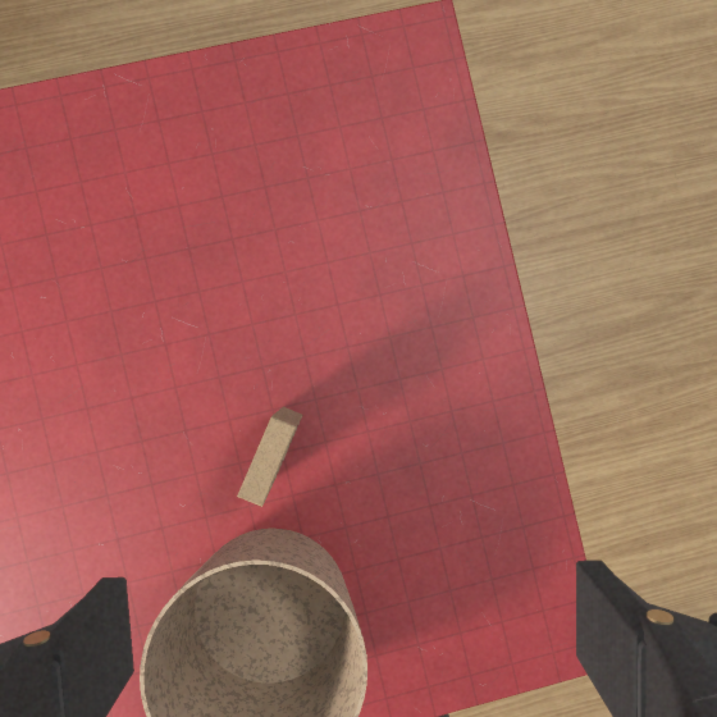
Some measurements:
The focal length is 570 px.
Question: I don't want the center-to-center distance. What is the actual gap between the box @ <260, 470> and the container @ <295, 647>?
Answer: 1.2 in

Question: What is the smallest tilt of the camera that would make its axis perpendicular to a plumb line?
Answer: 87 degrees

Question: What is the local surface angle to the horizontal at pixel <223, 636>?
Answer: 0 degrees

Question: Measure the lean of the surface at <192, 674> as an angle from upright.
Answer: 5 degrees

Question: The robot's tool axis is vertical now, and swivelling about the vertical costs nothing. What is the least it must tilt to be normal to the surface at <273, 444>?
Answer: 0 degrees

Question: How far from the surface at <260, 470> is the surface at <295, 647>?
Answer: 6.8 in

